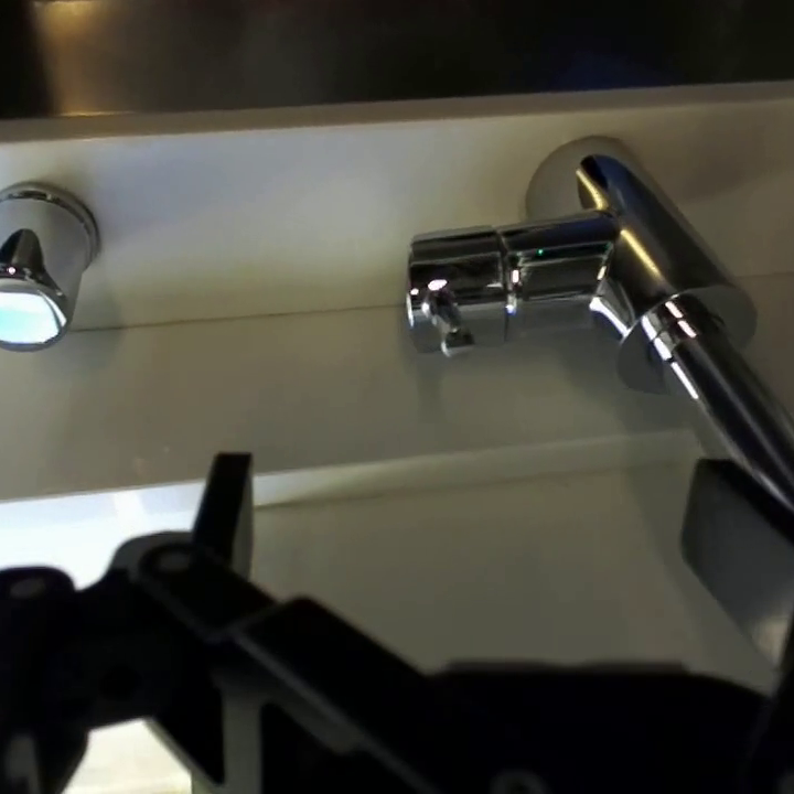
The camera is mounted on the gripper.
How much is the width of the faucet handle seen at column 455, row 293? Measure in cm. Digits only. 4
Estimate how far from the lens the faucet handle seen at column 455, row 293 is. Measure in cm. Digits only. 31
